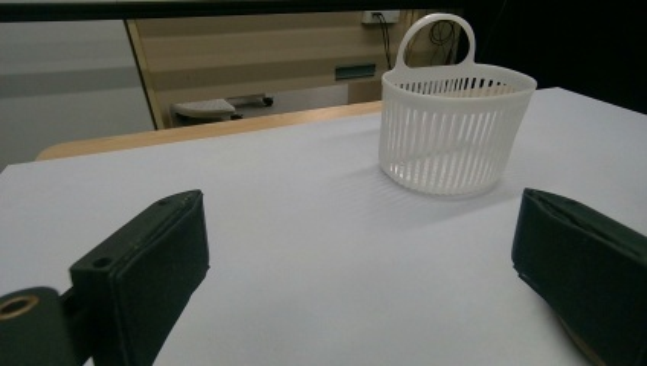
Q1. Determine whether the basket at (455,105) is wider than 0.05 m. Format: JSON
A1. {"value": true}

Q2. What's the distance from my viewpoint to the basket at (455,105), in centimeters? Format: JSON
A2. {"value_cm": 24.7}

